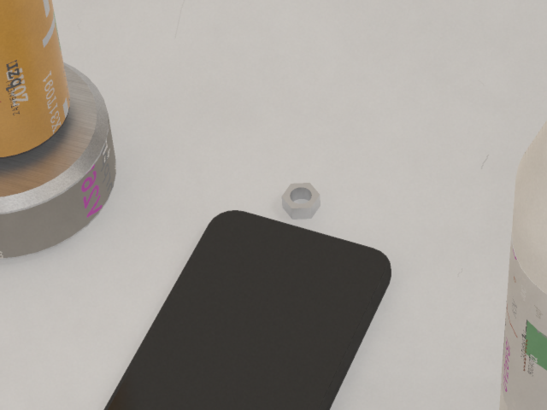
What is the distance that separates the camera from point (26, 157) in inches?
28.24

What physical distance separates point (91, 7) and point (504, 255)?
0.722 ft

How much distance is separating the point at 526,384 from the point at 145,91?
0.817 ft

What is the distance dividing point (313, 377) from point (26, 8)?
16.5 centimetres

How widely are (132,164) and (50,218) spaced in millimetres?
56

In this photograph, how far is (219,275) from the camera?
2.329 ft

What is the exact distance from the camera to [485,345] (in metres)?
0.693

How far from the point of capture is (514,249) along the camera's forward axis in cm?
57.3

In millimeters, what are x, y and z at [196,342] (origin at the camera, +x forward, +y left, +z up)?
(690, 28, -50)

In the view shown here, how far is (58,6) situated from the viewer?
823 mm

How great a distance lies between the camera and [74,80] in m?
0.743

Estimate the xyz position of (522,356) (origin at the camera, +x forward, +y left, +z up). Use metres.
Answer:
(0.595, -0.078, -0.047)

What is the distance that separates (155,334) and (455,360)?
109mm

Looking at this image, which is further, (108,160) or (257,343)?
(108,160)

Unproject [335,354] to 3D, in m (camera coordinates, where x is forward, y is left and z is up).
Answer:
(0.683, -0.022, -0.054)

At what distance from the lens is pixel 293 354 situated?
0.685m

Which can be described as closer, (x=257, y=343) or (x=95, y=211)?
(x=257, y=343)

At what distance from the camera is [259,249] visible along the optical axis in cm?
71.7

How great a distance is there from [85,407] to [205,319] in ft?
0.177

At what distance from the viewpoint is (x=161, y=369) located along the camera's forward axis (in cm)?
68.3
